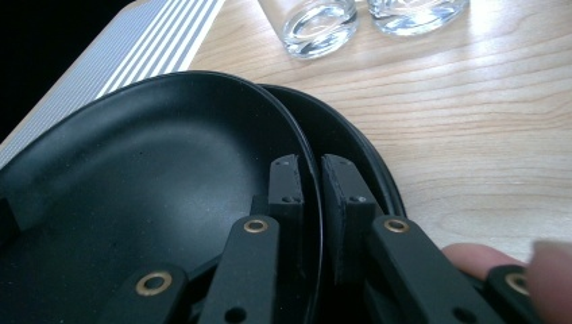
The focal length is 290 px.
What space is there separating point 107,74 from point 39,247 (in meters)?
0.304

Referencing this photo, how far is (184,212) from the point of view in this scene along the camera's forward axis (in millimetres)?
167

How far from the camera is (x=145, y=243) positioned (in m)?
0.163

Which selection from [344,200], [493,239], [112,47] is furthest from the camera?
[112,47]

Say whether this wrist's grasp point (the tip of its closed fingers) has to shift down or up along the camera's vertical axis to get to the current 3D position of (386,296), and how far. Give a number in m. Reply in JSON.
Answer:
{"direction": "down", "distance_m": 0.023}

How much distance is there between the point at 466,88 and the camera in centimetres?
15.7

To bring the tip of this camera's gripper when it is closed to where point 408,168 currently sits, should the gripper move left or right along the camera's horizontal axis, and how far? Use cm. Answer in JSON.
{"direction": "right", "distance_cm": 5.2}

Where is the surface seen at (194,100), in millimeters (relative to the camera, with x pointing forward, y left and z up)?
(183, 56, 38)

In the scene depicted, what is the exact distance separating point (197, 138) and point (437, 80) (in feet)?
0.483

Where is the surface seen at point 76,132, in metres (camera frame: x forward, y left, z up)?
(0.192, 0.138, 0.019)

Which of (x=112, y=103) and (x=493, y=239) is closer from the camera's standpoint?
(x=493, y=239)

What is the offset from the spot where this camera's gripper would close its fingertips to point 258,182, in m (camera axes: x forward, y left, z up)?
(0.039, 0.022, -0.004)

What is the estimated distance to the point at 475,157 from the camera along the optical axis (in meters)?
0.134

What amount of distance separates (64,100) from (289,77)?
367mm

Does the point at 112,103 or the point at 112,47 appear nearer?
the point at 112,103

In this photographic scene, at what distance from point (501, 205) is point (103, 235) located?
0.204 m

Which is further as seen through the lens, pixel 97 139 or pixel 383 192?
pixel 97 139

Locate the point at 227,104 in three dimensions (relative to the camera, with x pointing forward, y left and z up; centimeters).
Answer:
(17.2, 3.4, 3.3)

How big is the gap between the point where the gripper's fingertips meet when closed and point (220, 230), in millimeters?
61

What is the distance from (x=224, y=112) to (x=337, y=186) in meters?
0.111

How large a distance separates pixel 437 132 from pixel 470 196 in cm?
3.8

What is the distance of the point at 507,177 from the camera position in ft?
0.406

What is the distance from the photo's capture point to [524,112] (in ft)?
0.449

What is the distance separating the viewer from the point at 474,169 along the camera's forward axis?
0.431ft

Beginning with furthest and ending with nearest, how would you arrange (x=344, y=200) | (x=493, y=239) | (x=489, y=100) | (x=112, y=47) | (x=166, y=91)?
(x=112, y=47)
(x=166, y=91)
(x=489, y=100)
(x=493, y=239)
(x=344, y=200)

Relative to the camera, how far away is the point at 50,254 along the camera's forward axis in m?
0.168

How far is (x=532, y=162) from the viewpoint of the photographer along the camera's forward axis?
0.123 metres
